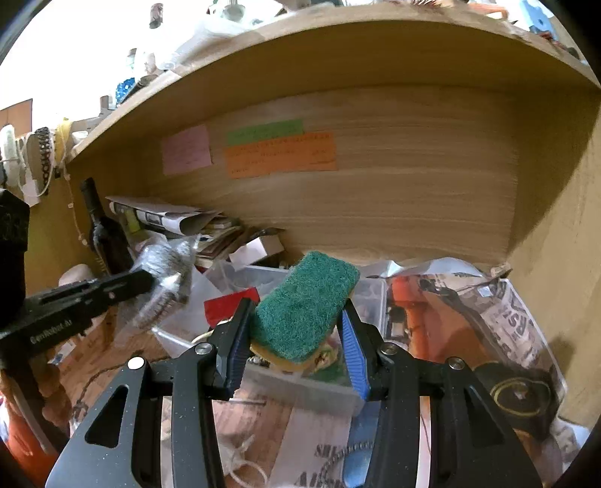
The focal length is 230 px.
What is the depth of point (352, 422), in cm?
18.2
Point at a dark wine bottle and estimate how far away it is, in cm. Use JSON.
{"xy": [107, 236], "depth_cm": 29.1}
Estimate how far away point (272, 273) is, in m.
0.337
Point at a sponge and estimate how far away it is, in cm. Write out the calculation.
Position in the image: (295, 317)
Edge pixels: (272, 291), (334, 323)
Span in the image = √((334 − 272)² + (323 − 291)²) = 70 px
Real span ≈ 3.5 cm
Distance from the camera = focal length × real span ÷ span in the image = 230 × 3.5 ÷ 70 = 11.5 cm
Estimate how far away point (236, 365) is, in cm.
7.7
